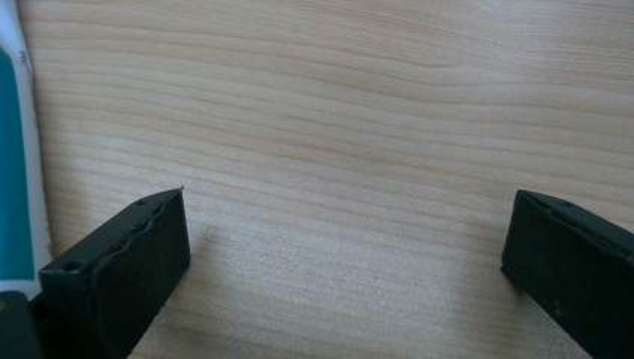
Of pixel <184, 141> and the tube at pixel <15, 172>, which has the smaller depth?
tube at pixel <15, 172>
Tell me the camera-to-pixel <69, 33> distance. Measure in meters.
0.140
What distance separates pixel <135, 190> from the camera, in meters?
0.106
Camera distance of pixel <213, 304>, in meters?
0.092
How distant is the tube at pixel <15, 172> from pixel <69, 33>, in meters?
0.083
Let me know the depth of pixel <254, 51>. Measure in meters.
0.135
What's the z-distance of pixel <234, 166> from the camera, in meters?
0.111
